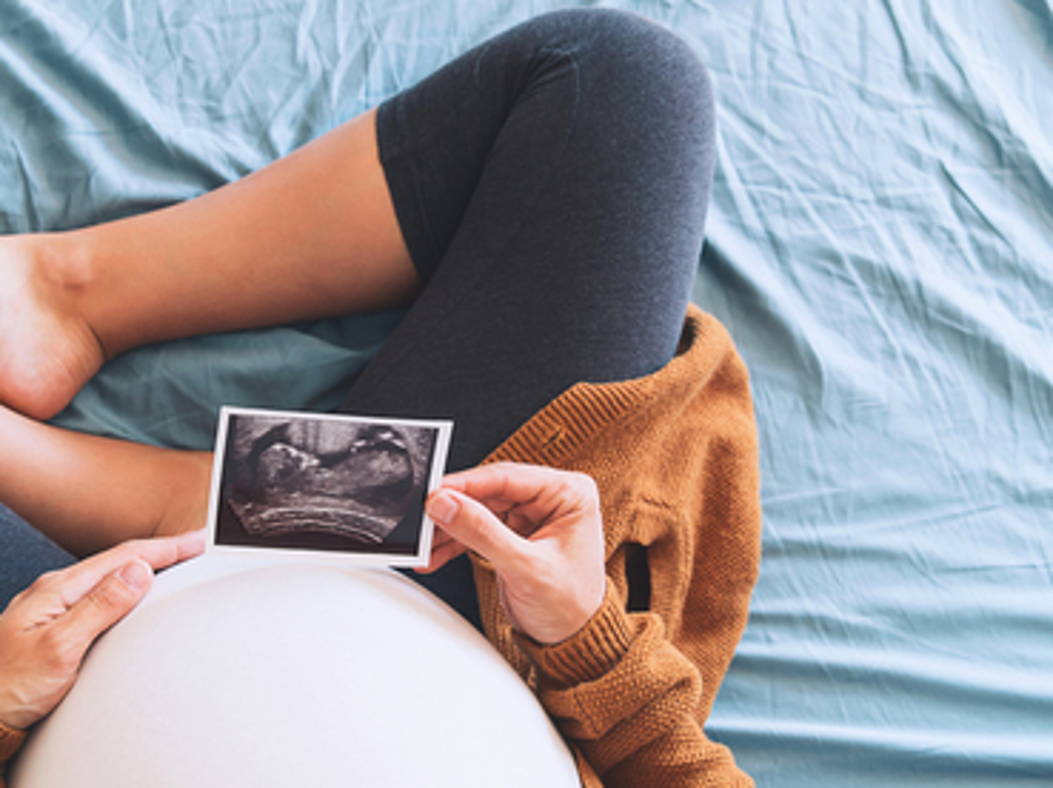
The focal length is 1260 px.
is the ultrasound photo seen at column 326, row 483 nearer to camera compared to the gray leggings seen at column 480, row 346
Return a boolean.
True
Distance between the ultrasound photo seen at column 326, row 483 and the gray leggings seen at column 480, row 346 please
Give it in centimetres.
Around 15.0 centimetres
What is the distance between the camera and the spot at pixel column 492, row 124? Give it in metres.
Around 0.721 metres
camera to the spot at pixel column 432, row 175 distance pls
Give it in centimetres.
Around 73.0 centimetres
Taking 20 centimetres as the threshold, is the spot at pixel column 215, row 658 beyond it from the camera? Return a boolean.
True
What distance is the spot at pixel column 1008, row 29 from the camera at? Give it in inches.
Around 35.5 inches
